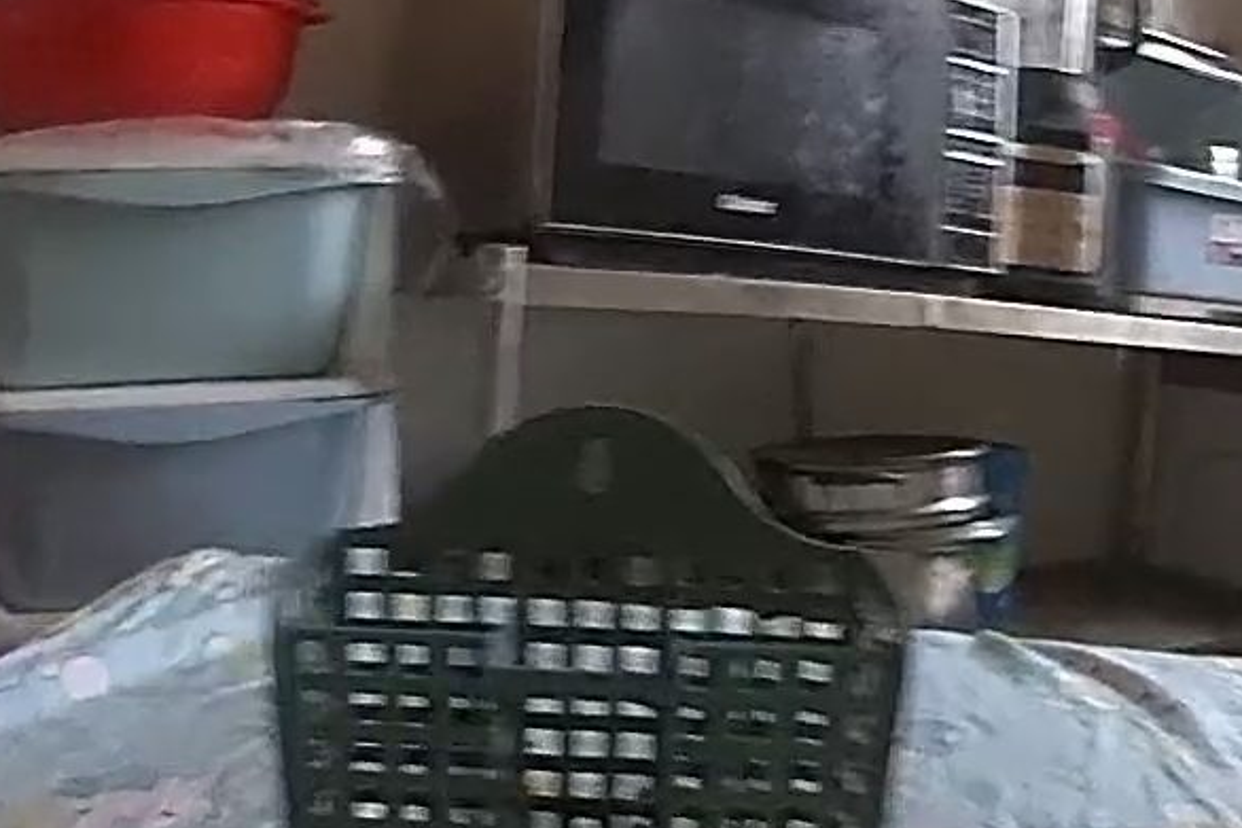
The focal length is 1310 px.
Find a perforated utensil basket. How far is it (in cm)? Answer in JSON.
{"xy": [590, 721], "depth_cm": 35.0}
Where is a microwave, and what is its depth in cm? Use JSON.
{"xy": [624, 81], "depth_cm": 93.6}
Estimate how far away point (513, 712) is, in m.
0.350
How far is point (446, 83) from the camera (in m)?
1.072
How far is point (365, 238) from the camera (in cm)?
92.5
